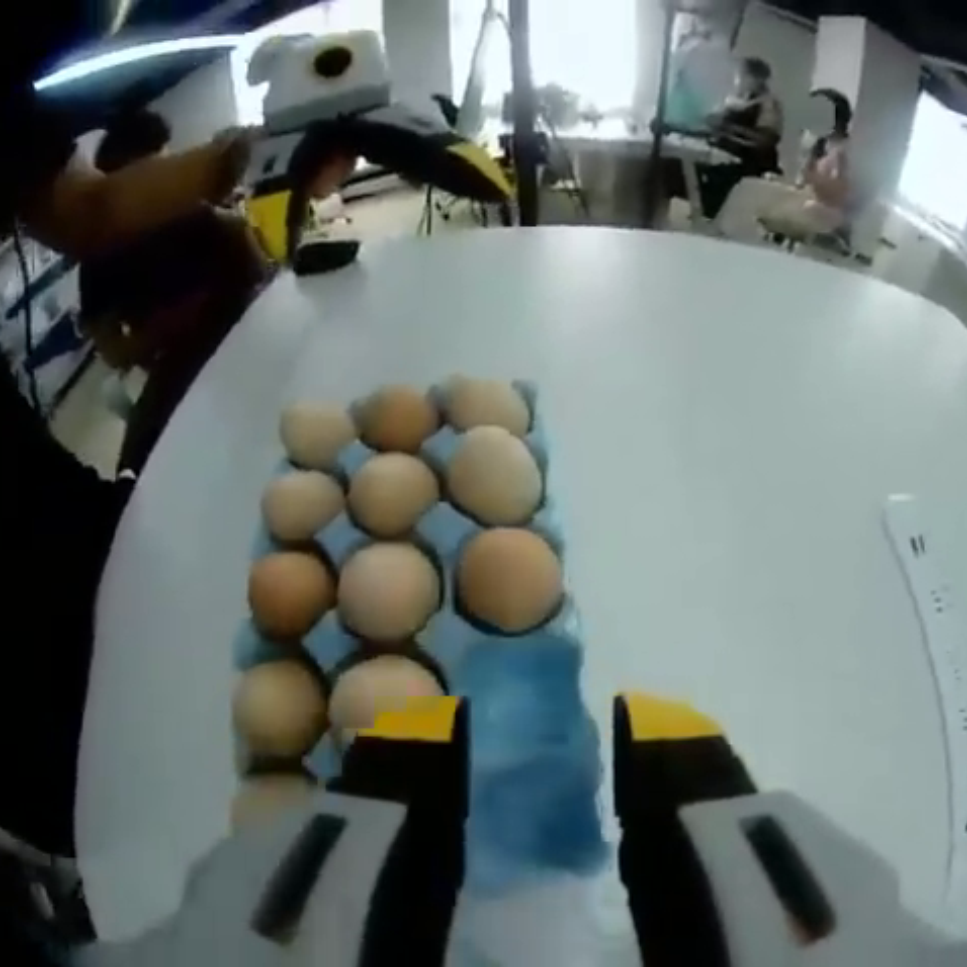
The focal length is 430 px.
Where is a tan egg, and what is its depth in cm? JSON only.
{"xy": [492, 474], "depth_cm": 17.3}
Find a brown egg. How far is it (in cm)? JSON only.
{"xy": [510, 571], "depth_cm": 14.6}
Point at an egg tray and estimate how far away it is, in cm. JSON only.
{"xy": [533, 737], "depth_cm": 13.3}
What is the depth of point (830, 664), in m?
0.164
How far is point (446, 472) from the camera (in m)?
0.185
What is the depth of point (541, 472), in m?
0.196
